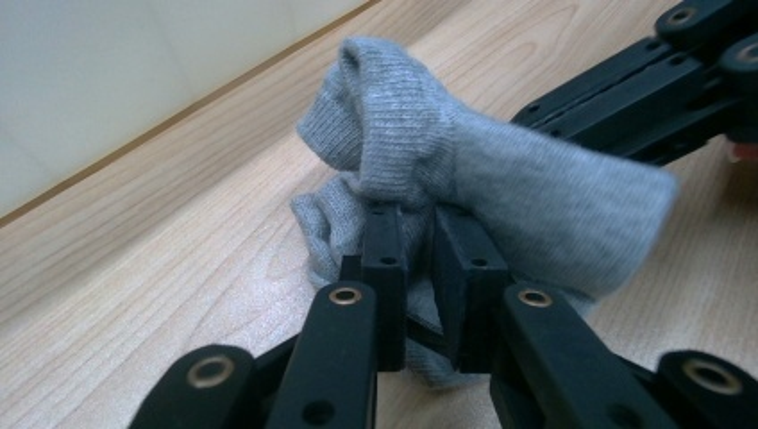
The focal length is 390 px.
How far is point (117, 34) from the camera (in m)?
0.125
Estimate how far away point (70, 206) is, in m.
0.138
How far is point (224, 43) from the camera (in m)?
0.157
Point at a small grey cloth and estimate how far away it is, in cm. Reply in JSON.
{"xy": [569, 204], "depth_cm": 7.1}
